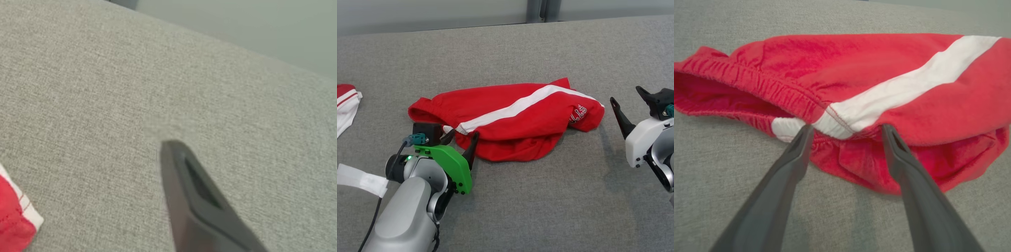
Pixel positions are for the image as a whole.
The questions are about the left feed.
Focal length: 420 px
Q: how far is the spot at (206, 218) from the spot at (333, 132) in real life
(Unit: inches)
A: 10.9 inches
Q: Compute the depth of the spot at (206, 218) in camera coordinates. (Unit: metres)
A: 0.086 metres
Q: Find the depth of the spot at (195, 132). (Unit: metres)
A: 0.276 metres
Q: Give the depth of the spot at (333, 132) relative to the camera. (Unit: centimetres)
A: 34.1 centimetres
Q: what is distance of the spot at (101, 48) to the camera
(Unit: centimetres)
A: 29.9 centimetres
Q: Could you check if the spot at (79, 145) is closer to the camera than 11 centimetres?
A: No
